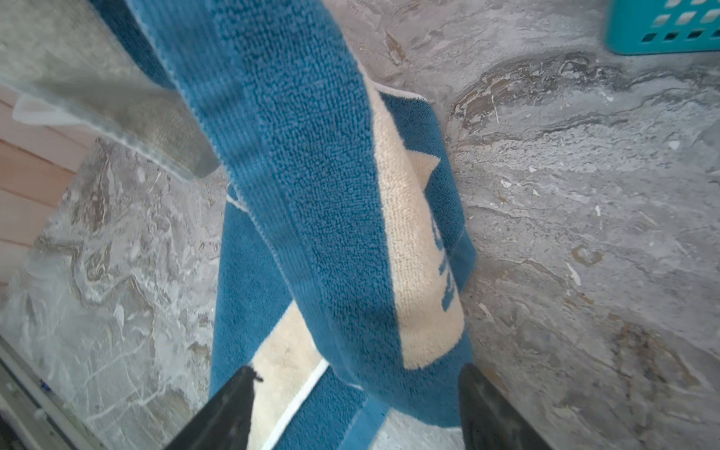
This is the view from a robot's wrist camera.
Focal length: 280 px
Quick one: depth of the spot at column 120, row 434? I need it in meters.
0.25 meters

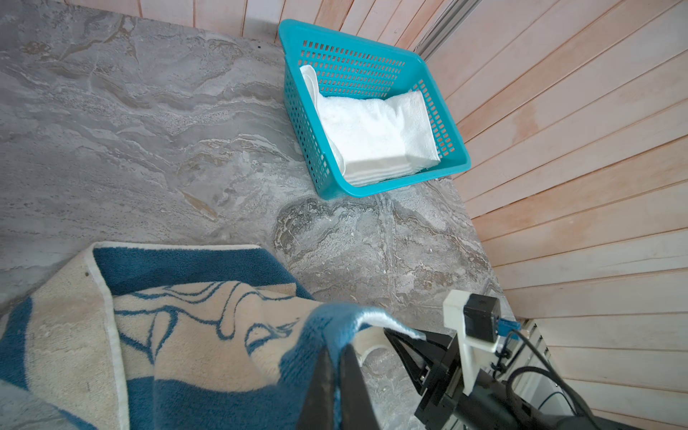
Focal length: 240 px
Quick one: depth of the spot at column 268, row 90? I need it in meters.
0.42 meters

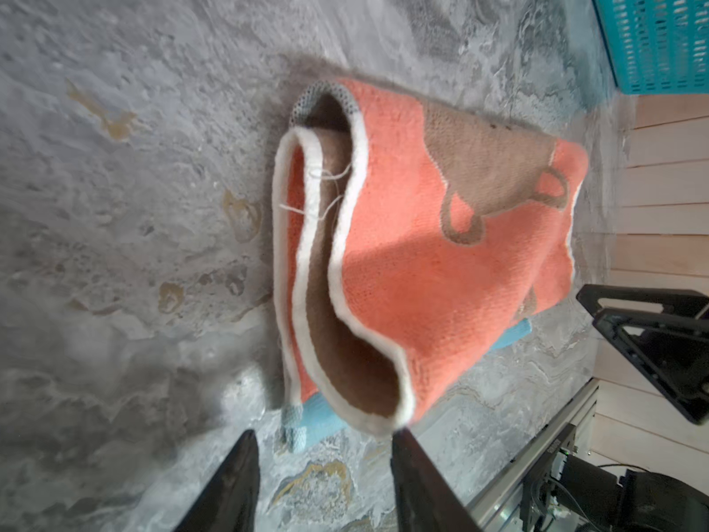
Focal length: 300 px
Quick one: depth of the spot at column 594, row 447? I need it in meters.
0.68 meters

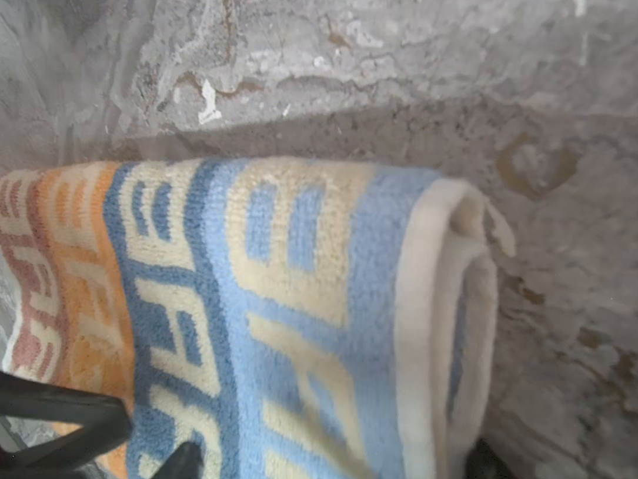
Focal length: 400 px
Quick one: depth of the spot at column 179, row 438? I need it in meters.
0.14 meters

